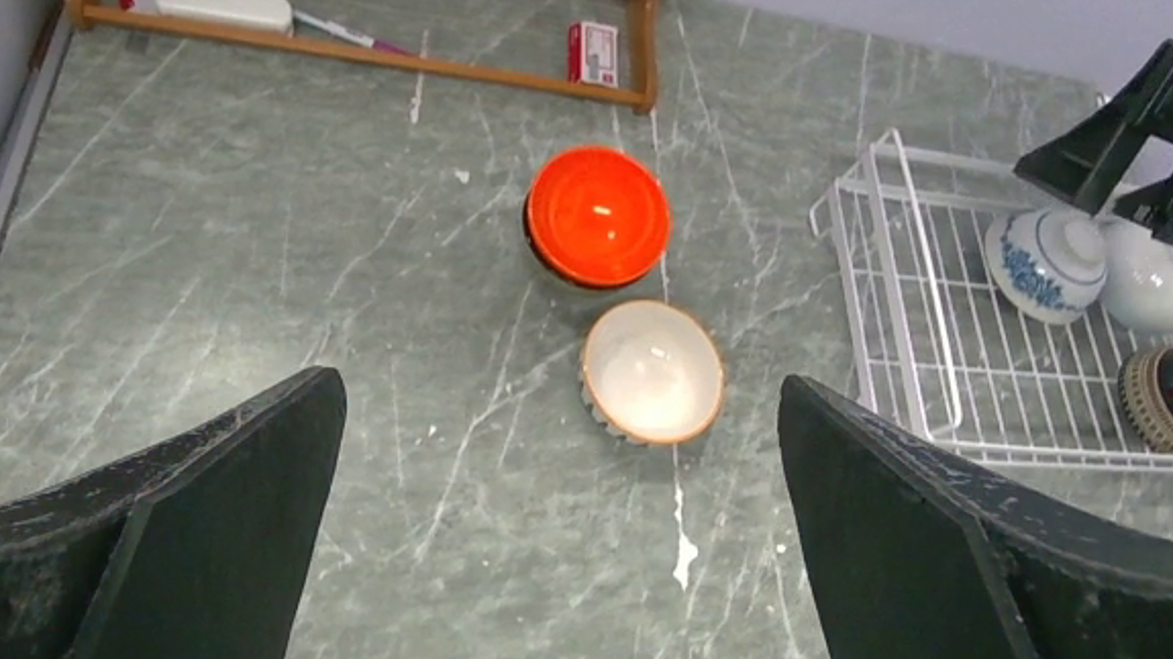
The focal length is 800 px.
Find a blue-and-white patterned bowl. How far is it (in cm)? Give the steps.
Location: (1045, 258)
Endpoints: (1045, 209), (1045, 323)
Apparent size = 323 - 209 = 114 px
True size ~ 10.6 cm
Depth = focal length * true size / apparent size = 800 * 10.6 / 114 = 74.4 cm
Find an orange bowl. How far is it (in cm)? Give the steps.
Location: (596, 207)
Endpoints: (546, 165), (650, 269)
Apparent size = sqrt((650 - 546)**2 + (269 - 165)**2) = 147 px
True size ~ 11.3 cm
Depth = focal length * true size / apparent size = 800 * 11.3 / 147 = 61.5 cm
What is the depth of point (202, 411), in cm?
55.2
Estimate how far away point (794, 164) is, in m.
0.795
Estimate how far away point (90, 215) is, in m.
0.586
